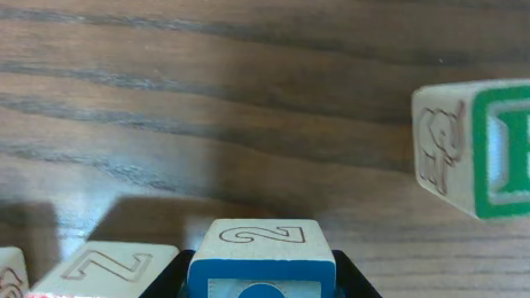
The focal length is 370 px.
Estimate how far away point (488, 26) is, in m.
0.107
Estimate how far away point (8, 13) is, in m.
0.104
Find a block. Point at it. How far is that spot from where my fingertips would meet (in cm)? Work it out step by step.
Where the fingertips would meet: pixel (253, 270), depth ≈ 9.5 cm
Block: pixel (263, 265), depth ≈ 7.5 cm
Forward = object depth − fingertip depth = 7.5 − 9.5 = -2.0 cm
Right of the fingertips ≈ 0.2 cm
Down from the fingertips ≈ -0.8 cm
Straight-line distance = √(forward² + right² + down²) = √((-2.0)² + 0.2² + (-0.8)²) = 2.2 cm
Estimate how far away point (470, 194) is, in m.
0.083
